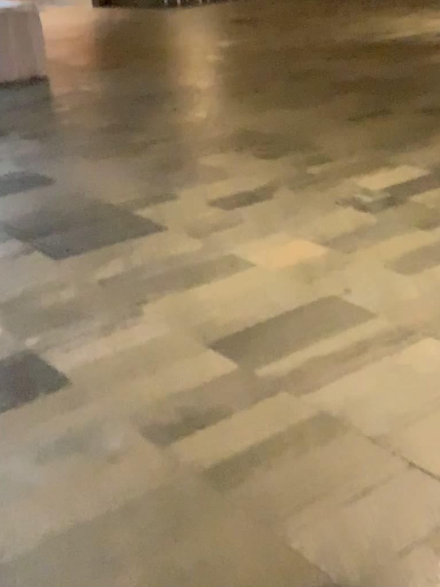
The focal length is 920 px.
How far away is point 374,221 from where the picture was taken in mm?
4211

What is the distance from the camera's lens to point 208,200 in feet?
15.3

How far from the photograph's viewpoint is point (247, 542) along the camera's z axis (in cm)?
225

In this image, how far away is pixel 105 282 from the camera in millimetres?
3820

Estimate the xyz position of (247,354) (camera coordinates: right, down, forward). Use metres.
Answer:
(0.09, 0.20, 3.12)

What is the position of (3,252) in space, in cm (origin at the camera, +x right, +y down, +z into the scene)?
(-98, -19, 427)

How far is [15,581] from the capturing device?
2.21 m

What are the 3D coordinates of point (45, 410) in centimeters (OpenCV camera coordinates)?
(-53, 35, 291)

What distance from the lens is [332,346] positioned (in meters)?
3.13

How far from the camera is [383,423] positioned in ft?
8.75

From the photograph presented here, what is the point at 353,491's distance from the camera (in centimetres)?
238

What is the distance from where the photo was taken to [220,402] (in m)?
2.86
